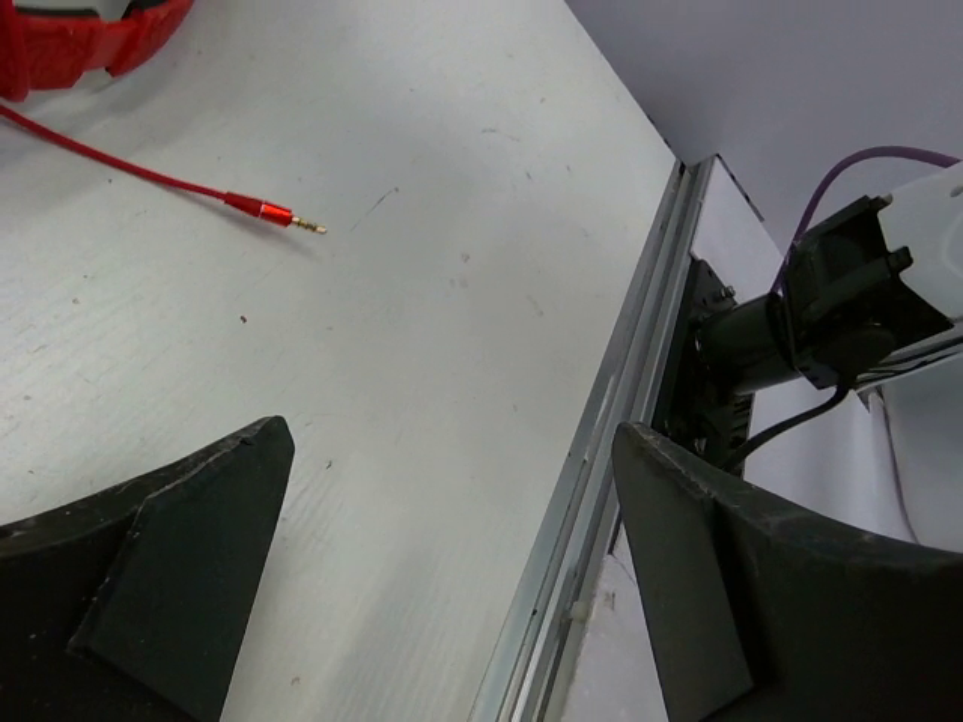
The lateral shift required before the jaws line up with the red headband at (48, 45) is 12 cm to the left.
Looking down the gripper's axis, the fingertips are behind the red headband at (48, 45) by 9 cm.
